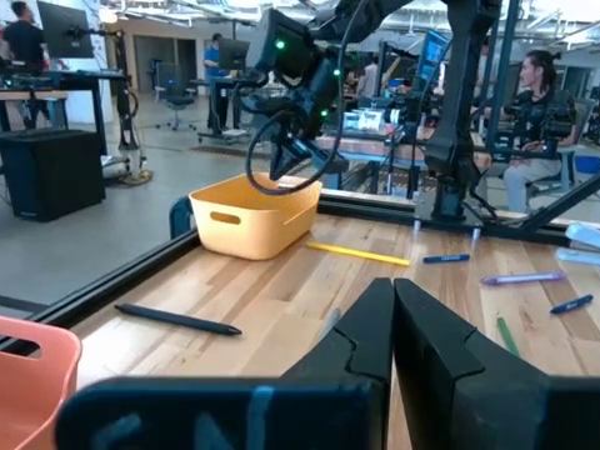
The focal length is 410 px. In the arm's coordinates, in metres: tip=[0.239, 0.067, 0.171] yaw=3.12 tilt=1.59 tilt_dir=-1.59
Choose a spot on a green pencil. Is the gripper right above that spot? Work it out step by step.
Green pencil: at (501, 323)
Where the gripper would land: below the image
Error right in the image ~ 0.164 m
Error up in the image ~ 0.309 m
Image right, in the arm's axes = (cos(yaw), sin(yaw)) = (cos(3.12), sin(3.12)) = (-1.000, 0.022)
Image up, in the arm's axes = (-sin(yaw), cos(yaw)) = (-0.022, -1.000)
Move = error right * image right + error up * image up = 0.164 * (-1.000, 0.022) + 0.309 * (-0.022, -1.000) = (-0.171, -0.305) m
Target = tip + move = (0.239, 0.067) + (-0.171, -0.305) = (0.068, -0.238) m
Length of the move = sqrt((-0.171)**2 + (-0.305)**2) = 0.350 m
Lined up (within 0.02 m)? 0.350 >= 0.02, so no
